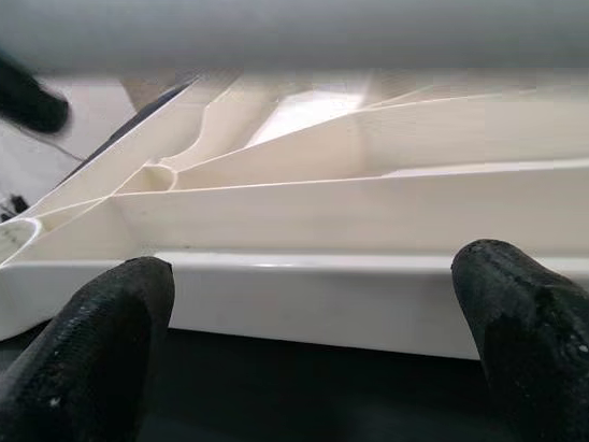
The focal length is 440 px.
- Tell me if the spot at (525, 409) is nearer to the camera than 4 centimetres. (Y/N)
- N.
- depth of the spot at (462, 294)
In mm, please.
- 98 millimetres.
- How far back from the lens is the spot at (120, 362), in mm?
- 71 millimetres.
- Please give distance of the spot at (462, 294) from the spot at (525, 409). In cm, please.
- 2.9 centimetres.
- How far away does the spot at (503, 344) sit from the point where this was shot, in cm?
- 7.9 centimetres.
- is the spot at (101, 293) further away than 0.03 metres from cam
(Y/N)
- Y.
